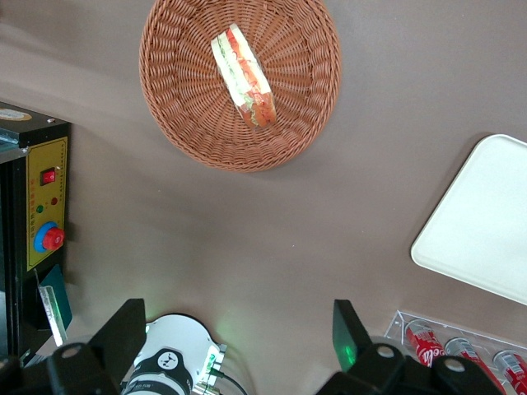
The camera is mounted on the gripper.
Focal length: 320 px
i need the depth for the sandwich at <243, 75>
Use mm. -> The sandwich at <243, 75> appears at a camera distance of 409 millimetres.
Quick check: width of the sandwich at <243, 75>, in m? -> Side to side, the width of the sandwich at <243, 75> is about 0.049 metres.
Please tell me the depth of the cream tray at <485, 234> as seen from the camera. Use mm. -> The z-distance from the camera to the cream tray at <485, 234> is 578 millimetres.
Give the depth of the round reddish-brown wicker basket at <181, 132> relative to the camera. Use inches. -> Seen from the camera, the round reddish-brown wicker basket at <181, 132> lies at a depth of 20.1 inches.
